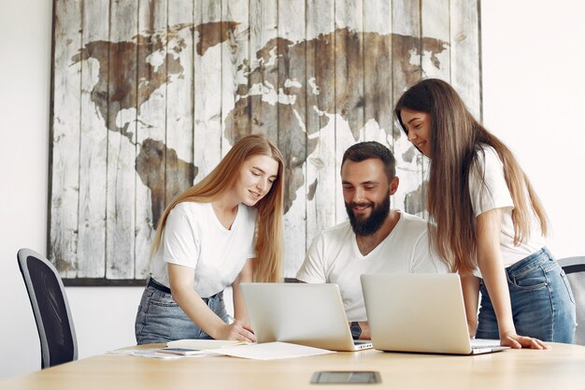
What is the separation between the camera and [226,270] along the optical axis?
2.52m

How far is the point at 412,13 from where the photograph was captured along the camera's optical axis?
10.8 ft

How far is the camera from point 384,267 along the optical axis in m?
2.49

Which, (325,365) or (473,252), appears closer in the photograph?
(325,365)

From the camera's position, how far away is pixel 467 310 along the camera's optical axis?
7.26ft

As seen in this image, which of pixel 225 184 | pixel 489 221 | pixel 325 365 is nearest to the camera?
pixel 325 365

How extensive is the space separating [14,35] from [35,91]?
0.28 metres

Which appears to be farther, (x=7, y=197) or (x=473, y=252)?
(x=7, y=197)

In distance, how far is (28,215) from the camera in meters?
3.30

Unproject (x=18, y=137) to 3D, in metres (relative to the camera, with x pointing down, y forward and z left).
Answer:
(-0.26, 3.35, 1.26)

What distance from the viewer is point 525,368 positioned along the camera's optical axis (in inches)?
55.3

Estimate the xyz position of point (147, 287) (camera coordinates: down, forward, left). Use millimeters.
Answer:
(328, 2586, 515)

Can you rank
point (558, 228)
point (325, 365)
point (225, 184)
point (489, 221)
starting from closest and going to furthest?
1. point (325, 365)
2. point (489, 221)
3. point (225, 184)
4. point (558, 228)

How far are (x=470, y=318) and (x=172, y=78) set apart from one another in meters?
1.80

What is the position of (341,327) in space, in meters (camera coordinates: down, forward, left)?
(0.33, 1.80, -0.12)

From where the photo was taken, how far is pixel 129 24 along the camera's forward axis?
3346 millimetres

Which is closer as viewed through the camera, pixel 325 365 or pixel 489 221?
pixel 325 365

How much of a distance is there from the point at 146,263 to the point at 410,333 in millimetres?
1788

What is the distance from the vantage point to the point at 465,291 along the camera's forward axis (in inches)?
88.5

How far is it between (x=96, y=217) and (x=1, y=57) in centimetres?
88

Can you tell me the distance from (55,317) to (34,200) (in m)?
1.20

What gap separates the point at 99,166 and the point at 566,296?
2.10m

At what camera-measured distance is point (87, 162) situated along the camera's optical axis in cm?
330
